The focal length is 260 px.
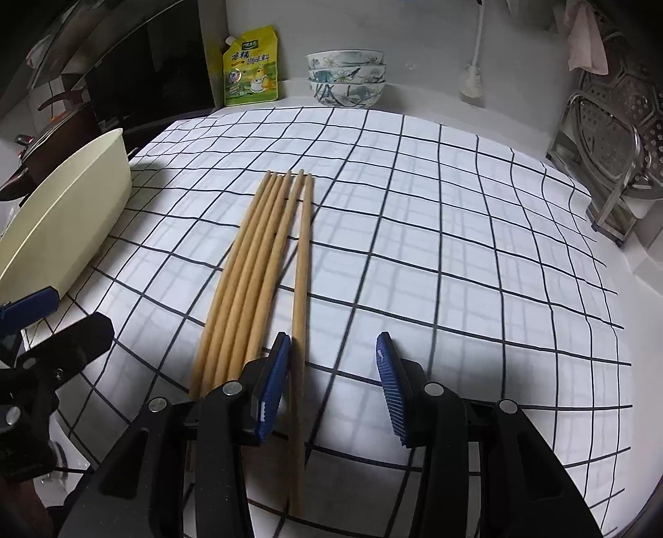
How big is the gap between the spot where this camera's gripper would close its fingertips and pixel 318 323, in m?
0.018

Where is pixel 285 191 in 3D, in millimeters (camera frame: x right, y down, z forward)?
(-39, -75, 198)

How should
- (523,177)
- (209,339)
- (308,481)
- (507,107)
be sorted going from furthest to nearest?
(507,107), (523,177), (209,339), (308,481)

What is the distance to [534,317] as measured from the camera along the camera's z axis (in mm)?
132

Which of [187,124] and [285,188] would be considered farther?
[187,124]

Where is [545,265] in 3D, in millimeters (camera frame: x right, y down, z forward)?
(177, -14, 157)

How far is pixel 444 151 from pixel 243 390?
0.299 meters

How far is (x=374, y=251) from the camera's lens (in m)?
0.164

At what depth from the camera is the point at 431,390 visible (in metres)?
0.074

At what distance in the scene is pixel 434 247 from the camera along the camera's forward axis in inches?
6.56

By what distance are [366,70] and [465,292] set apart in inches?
12.15

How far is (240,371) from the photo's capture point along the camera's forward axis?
0.116m

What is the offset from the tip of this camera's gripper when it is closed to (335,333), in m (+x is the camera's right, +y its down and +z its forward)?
(0.000, -0.010, 0.003)

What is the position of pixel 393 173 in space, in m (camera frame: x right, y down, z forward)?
(0.057, -0.103, 0.220)

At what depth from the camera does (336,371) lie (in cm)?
12.0

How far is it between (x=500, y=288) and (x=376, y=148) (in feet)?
0.640

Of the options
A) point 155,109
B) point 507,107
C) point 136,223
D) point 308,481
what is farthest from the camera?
point 155,109

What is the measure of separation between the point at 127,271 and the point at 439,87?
50.8 cm

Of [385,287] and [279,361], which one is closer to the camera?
[279,361]

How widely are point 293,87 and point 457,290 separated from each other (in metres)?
0.482

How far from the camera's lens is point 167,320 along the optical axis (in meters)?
0.134

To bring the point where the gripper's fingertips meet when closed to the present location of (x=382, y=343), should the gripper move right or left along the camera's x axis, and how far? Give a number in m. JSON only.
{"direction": "right", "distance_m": 0.021}

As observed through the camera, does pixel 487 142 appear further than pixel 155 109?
No

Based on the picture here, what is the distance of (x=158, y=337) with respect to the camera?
5.01 inches

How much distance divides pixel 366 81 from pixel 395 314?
0.315 metres

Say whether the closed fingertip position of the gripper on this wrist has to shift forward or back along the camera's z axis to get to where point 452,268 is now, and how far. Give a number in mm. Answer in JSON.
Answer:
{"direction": "forward", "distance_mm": 27}

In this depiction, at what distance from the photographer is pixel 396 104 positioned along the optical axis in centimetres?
36.3
